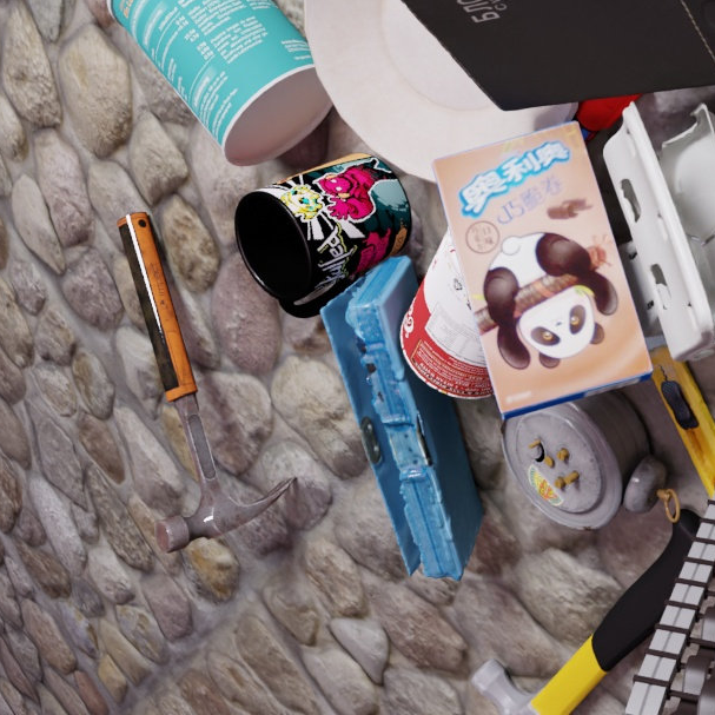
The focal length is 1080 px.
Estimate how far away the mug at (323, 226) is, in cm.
79.2
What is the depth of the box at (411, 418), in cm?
79.6
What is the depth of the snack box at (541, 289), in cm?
60.8
